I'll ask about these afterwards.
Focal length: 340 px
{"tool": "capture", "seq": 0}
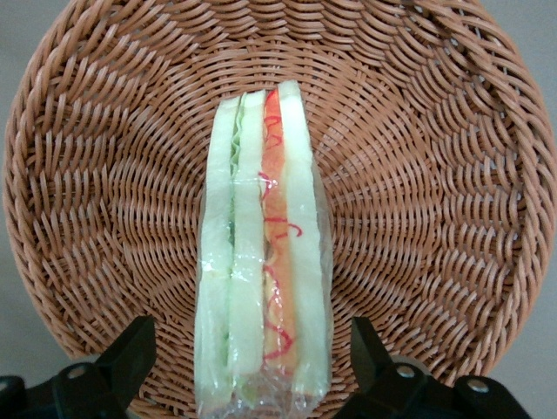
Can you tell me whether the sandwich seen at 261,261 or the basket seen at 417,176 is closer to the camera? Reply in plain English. The sandwich is closer.
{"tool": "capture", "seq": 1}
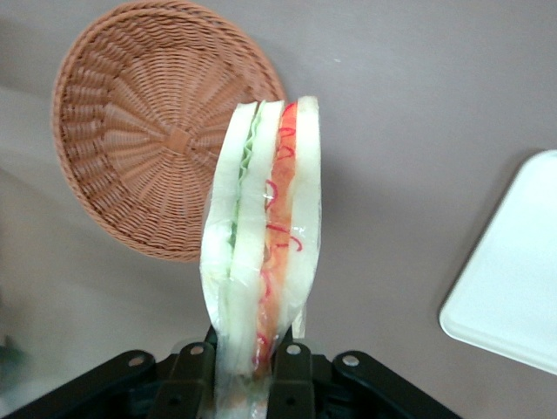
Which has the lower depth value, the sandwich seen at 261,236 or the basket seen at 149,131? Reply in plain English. That's the sandwich.
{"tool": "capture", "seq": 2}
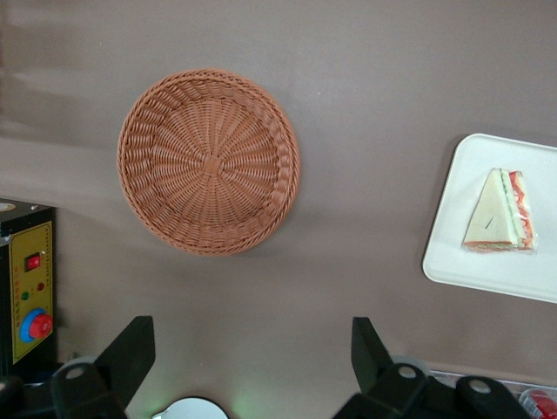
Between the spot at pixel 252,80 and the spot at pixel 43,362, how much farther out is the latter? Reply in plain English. It's 9.2cm farther away.
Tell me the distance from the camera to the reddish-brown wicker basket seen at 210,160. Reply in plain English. 57.4cm.
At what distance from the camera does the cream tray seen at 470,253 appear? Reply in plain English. Approximately 60.5cm.
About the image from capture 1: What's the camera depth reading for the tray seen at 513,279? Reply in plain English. That's 43.1cm.
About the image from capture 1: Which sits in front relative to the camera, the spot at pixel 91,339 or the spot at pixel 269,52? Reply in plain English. Going with the spot at pixel 269,52.
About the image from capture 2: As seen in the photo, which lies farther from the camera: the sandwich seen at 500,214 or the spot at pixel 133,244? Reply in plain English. Looks like the spot at pixel 133,244.
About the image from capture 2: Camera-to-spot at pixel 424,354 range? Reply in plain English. Roughly 65.6cm from the viewpoint.
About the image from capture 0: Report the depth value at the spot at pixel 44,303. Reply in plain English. Depth: 20.1cm.
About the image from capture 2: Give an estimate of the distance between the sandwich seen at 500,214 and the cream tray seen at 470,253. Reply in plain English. That's roughly 10.9cm.
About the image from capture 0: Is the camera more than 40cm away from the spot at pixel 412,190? no
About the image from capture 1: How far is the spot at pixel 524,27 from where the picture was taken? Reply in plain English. Estimated at 35.4cm.
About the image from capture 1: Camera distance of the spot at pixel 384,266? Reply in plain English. Its depth is about 45.4cm.
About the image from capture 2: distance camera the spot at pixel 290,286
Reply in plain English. Somewhere near 63.4cm.
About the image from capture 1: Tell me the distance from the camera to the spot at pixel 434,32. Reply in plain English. Around 36.6cm.
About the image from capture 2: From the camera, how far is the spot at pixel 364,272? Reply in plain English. Around 62.3cm.
